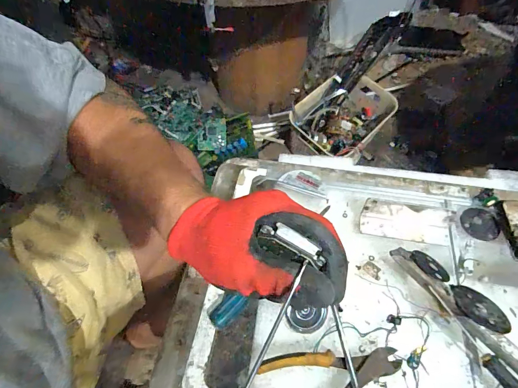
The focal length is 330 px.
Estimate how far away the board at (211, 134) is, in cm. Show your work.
Opposite edges: (215, 118), (215, 151)
Physical size ~ 9.5 cm
Apparent size = 151 - 118 = 33 px
Depth = focal length * physical size / apparent size = 330 * 9.5 / 33 = 95.0 cm
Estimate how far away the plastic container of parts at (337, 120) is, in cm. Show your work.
Opposite edges: (308, 147), (374, 81)
Physical size ~ 26.4 cm
Apparent size = sqrt((374 - 308)**2 + (147 - 81)**2) = 93 px
Depth = focal length * physical size / apparent size = 330 * 26.4 / 93 = 93.7 cm
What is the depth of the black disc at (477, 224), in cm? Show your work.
Opposite edges: (460, 224), (498, 224)
Physical size ~ 5.9 cm
Apparent size = 498 - 460 = 38 px
Depth = focal length * physical size / apparent size = 330 * 5.9 / 38 = 51.2 cm
